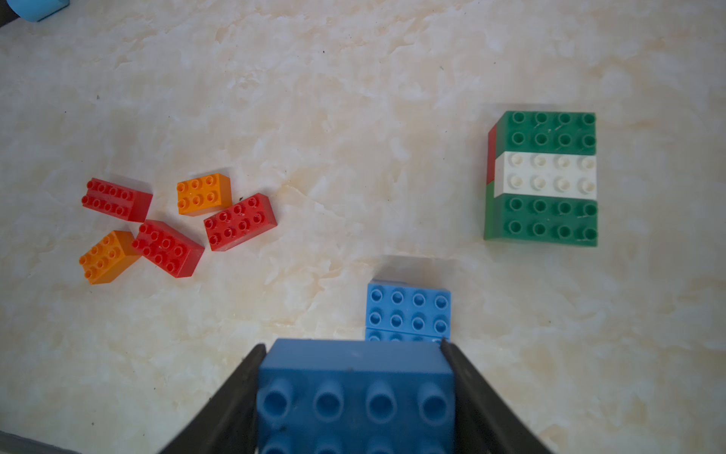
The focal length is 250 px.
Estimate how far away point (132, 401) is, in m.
0.261
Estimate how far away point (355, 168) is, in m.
0.262
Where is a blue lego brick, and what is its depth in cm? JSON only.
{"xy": [349, 396], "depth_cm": 7.6}
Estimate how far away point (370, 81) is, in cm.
27.4
